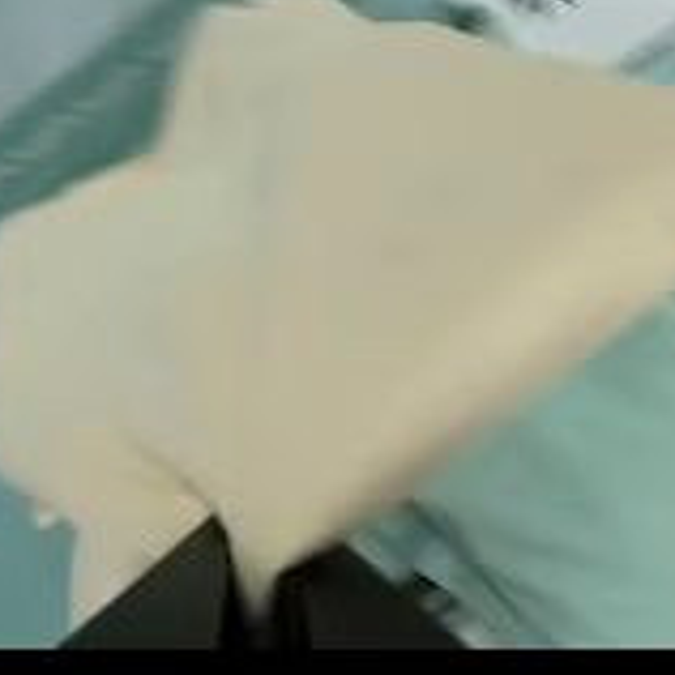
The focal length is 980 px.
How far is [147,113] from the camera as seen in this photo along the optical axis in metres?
0.467

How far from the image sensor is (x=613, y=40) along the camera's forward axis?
479 mm

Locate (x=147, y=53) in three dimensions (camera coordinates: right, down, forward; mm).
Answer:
(-91, -136, 464)

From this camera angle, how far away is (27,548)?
0.503 meters

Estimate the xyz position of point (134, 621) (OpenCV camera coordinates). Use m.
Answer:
(-0.030, 0.042, 0.142)

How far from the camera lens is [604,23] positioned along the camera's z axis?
0.477 meters

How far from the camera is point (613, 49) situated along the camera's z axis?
47.9cm

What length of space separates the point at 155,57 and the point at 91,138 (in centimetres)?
5.0

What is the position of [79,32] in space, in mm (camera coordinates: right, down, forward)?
(-124, -147, 461)

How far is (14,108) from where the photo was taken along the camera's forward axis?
46.4 cm

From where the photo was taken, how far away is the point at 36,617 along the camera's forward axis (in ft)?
1.676

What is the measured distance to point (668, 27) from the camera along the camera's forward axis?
1.577ft

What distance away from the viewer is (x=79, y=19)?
0.460m
